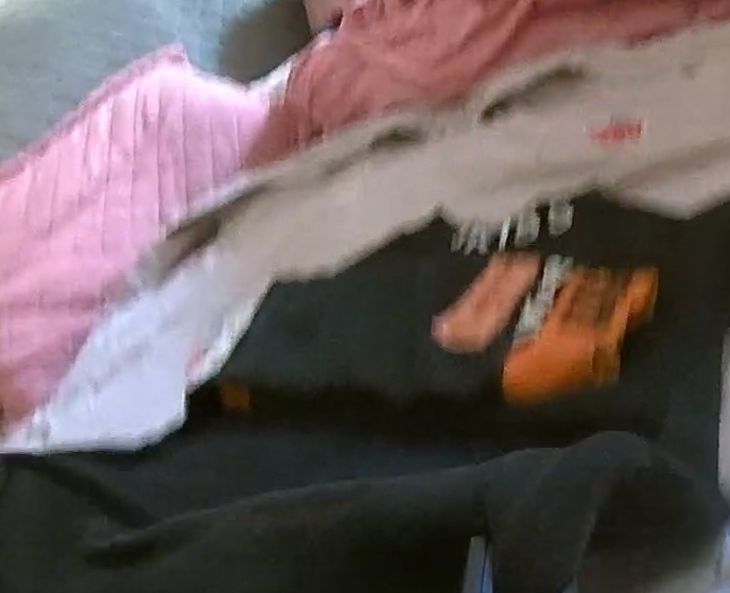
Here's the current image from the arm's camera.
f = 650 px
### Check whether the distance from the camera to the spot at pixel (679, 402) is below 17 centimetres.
no

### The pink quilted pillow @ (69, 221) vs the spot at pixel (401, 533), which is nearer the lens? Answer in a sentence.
Of the pink quilted pillow @ (69, 221) and the spot at pixel (401, 533), the camera is closer to the spot at pixel (401, 533).

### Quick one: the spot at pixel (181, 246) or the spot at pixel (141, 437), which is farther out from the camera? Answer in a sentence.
For the spot at pixel (141, 437) versus the spot at pixel (181, 246), the deeper object is the spot at pixel (181, 246).

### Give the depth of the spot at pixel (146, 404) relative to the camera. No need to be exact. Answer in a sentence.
The estimated depth of the spot at pixel (146, 404) from the camera is 59 centimetres.

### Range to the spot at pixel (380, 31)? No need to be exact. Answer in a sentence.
The z-distance from the camera to the spot at pixel (380, 31) is 84 centimetres.

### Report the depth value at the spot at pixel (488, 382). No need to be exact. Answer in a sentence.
The spot at pixel (488, 382) is at a depth of 31 centimetres.

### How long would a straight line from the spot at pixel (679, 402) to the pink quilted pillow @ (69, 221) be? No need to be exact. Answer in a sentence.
The segment joining the spot at pixel (679, 402) and the pink quilted pillow @ (69, 221) has a length of 92 centimetres.

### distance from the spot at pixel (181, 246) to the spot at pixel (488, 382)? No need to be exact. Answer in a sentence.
A straight line from the spot at pixel (181, 246) to the spot at pixel (488, 382) would be 65 centimetres long.

